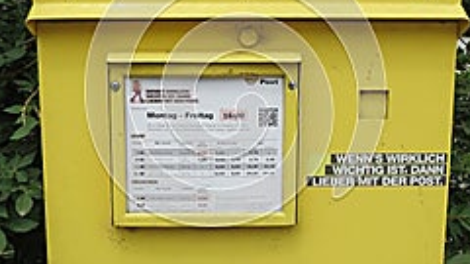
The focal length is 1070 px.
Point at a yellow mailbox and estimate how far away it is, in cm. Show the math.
Location: (247, 77)
Edge pixels: (44, 85), (451, 65)
Apparent size = √((451 − 44)² + (85 − 65)²) = 407 px
Physical size ≈ 39.6 cm
Distance from the camera = focal length × physical size / apparent size = 1070 × 39.6 / 407 = 104.1 cm
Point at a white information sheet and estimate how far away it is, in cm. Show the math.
Location: (204, 143)
Edge pixels: (128, 149), (282, 139)
Apparent size = √((282 − 128)² + (149 − 139)²) = 154 px
Physical size ≈ 15.2 cm
Distance from the camera = focal length × physical size / apparent size = 1070 × 15.2 / 154 = 105.6 cm
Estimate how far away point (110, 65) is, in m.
1.027
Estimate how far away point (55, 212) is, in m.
1.056
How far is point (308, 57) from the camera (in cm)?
103.5
